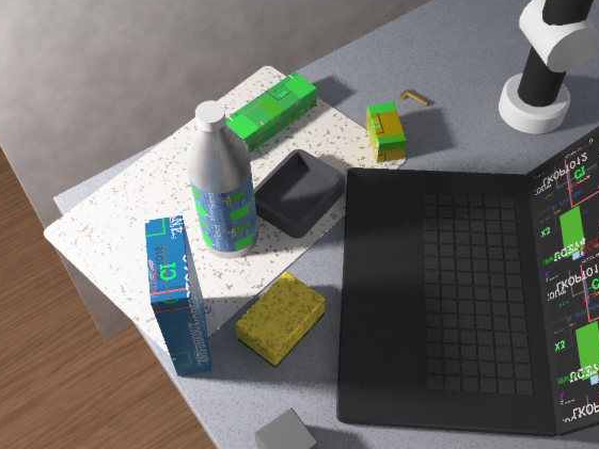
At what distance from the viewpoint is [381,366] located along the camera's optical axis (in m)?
0.822

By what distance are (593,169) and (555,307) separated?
0.549 ft

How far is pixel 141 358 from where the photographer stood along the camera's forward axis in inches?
71.16

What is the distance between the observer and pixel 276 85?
3.405ft

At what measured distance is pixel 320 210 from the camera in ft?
3.078

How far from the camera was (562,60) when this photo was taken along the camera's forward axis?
0.924 metres

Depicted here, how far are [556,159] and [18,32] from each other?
782mm

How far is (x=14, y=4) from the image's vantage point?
108.5 centimetres

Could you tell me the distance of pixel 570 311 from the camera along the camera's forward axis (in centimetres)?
82.2

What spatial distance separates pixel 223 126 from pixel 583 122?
0.537 meters

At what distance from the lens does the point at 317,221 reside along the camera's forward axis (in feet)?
3.111

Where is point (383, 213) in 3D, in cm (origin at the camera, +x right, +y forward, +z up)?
(10.5, 94.0, 1.3)

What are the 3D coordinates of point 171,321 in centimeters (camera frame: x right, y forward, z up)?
(-12.5, 72.7, -9.5)

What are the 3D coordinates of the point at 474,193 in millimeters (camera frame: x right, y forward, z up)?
(220, 955, 39)

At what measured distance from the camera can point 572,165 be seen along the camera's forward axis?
2.968 ft

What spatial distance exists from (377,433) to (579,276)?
0.280 metres
